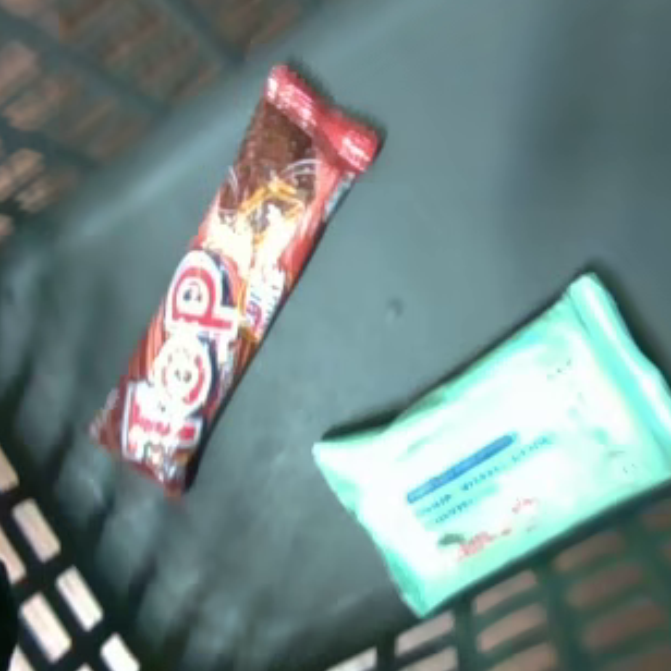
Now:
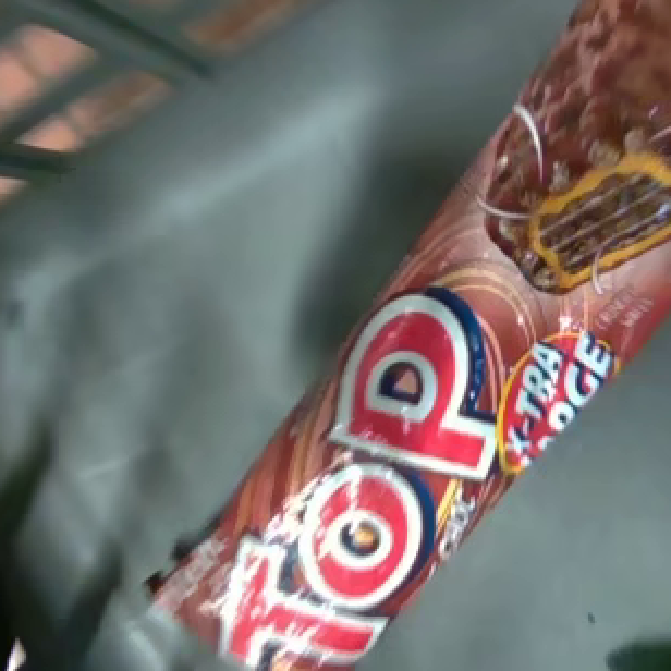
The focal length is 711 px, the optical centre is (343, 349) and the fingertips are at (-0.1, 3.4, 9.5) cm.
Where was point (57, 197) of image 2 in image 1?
[27, 233]
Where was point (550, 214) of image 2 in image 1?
[244, 209]
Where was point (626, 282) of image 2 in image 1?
[281, 236]
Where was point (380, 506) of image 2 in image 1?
[190, 356]
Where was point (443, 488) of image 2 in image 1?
[218, 342]
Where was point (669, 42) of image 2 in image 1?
[281, 135]
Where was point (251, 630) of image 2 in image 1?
[137, 435]
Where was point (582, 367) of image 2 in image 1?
[272, 278]
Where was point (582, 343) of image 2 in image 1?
[269, 267]
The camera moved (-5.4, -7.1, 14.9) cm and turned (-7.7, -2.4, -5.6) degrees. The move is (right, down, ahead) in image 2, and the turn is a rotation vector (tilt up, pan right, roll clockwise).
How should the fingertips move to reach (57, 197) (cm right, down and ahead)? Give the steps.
Match in image 1: (27, 233)
Lens distortion: small
Without the rotation = (27, 233) rotated by (7.7, 2.4, 5.6) degrees = (70, 105)
Parallax in y = 105 − 197 = -92 px
Pixels from centre = 105 − 349 = -244 px
Depth = (focal length × move down − pixels from centre × move ahead) / parallax = (711 × (-7.1) − (-244) × 14.9) / (-92) = (-5048.1 − (-3635.6)) / (-92) = -1412.5 / (-92) = 15.4 cm
Right of the camera = (x − centre x) × depth / focal length = (57 − 343) × 15.4 / 711 = -6.2 cm
Down from the camera = (y − centre y) × depth / focal length = (197 − 349) × 15.4 / 711 = -3.3 cm
Offset = (right, down, depth) − fingertips = (-6.2, -3.3, 15.4) − (-0.1, 3.4, 9.5) = (-6.1, -6.7, 5.9) cm
Between the fingers? no
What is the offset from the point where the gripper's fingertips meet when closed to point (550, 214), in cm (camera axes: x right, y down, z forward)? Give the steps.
Match in image 1: (244, 209)
Lens distortion: small
Without the rotation = (244, 209) rotated by (7.7, 2.4, 5.6) degrees = (290, 99)
Parallax in x = 290 − 550 = -260 px
Pixels from centre = 290 − 343 = -53 px
Depth = (focal length × move right − pixels from centre × move ahead) / parallax = (711 × (-5.4) − (-53) × 14.9) / (-260) = (-3839.4 − (-789.7)) / (-260) = -3049.7 / (-260) = 11.7 cm
Right of the camera = (x − centre x) × depth / focal length = (550 − 343) × 11.7 / 711 = 3.4 cm
Down from the camera = (y − centre y) × depth / focal length = (214 − 349) × 11.7 / 711 = -2.2 cm
Offset = (right, down, depth) − fingertips = (3.4, -2.2, 11.7) − (-0.1, 3.4, 9.5) = (3.5, -5.6, 2.2) cm
Between the fingers? no
